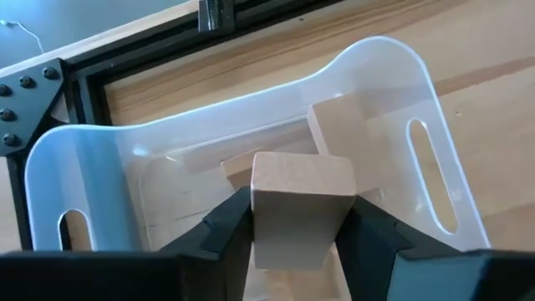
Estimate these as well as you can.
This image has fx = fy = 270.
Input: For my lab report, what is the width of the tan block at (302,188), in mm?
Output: About 29 millimeters.
